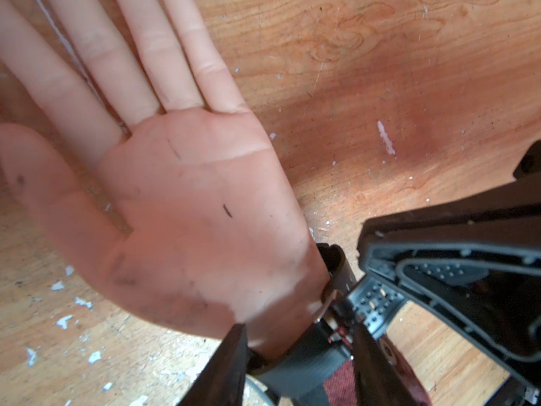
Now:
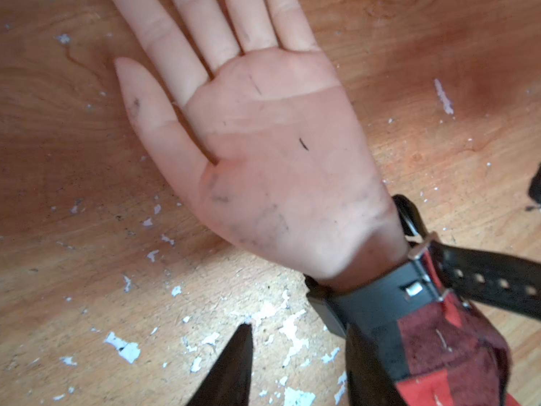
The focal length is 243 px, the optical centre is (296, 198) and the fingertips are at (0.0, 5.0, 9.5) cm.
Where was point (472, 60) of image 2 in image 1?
[413, 103]
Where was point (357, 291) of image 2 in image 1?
[276, 366]
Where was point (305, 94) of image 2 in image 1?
[230, 158]
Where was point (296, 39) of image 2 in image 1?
[221, 100]
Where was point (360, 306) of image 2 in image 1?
[283, 378]
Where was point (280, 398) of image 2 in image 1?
out of view
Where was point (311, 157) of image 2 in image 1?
[235, 225]
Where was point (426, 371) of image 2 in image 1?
out of view
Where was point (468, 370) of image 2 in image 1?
out of view
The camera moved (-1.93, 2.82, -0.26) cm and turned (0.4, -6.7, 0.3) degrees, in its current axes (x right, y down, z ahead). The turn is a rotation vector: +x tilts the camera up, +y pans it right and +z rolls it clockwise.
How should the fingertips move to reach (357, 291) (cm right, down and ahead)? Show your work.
In image 1: (276, 366)
Lens distortion: small
With the camera's turn undone = (276, 366) rotated by (-0.4, 6.7, -0.3) degrees = (305, 368)
Shift in y = 368 − 291 = 77 px
Pixels from centre = 368 − 198 = 170 px
Depth = (focal length × move down − pixels from centre × move ahead) ÷ shift = (243 × 2.82 − 170 × (-0.26)) ÷ 77 = (685.26 − (-44.2)) ÷ 77 = 729.46 ÷ 77 = 9.5 cm
Right of the camera ≈ 2.4 cm
Down from the camera ≈ 3.4 cm
Offset = (right, down, depth) − fingertips = (2.4, 3.4, 9.5) − (0.0, 5.0, 9.5) = (2.4, -1.6, 0.0) cm
Between the fingers? maybe
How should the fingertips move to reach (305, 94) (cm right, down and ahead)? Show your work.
In image 1: (230, 158)
Lens distortion: small
With the camera's turn undone = (230, 158) rotated by (-0.4, 6.7, -0.3) degrees = (260, 161)
Shift in y = 161 − 94 = 67 px
Pixels from centre = 161 − 198 = -37 px
Depth = (focal length × move down − pixels from centre × move ahead) ÷ shift = (243 × 2.82 − (-37) × (-0.26)) ÷ 67 = (685.26 − 9.62) ÷ 67 = 675.64 ÷ 67 = 10.1 cm
Right of the camera ≈ 0.4 cm
Down from the camera ≈ -4.0 cm
Offset = (right, down, depth) − fingertips = (0.4, -4.0, 10.1) − (0.0, 5.0, 9.5) = (0.4, -9.0, 0.6) cm
Between the fingers? no
